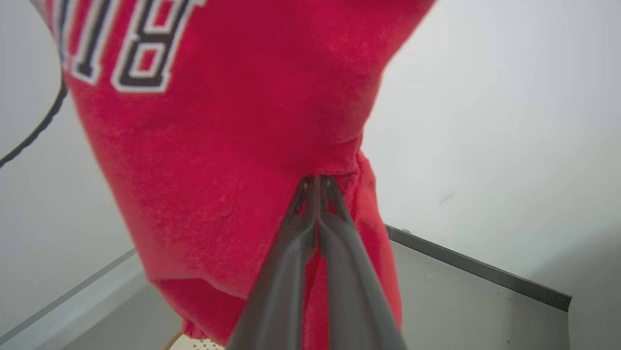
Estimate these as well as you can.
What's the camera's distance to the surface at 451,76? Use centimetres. around 46.6 cm
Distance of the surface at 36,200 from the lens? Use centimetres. around 47.5 cm
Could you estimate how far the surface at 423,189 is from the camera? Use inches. around 24.2 in
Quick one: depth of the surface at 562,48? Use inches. around 14.4 in
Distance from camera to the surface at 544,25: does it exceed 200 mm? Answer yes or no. yes
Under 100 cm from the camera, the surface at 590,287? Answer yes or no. yes
